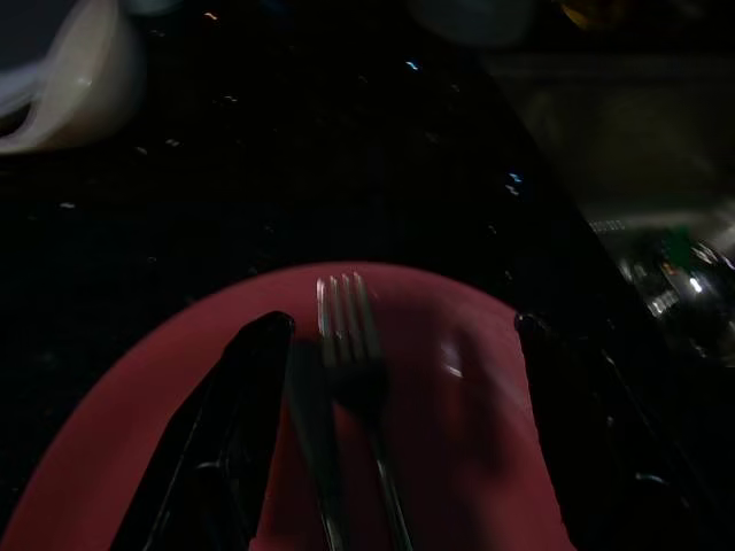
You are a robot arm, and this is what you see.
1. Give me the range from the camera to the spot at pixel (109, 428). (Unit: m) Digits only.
0.158
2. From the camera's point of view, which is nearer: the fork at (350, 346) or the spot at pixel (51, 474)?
spot at pixel (51, 474)
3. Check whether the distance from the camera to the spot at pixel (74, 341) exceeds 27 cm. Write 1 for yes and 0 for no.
0
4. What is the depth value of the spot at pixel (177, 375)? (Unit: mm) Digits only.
173
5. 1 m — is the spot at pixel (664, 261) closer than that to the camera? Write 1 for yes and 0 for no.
1
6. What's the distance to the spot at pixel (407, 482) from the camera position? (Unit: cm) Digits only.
17.0
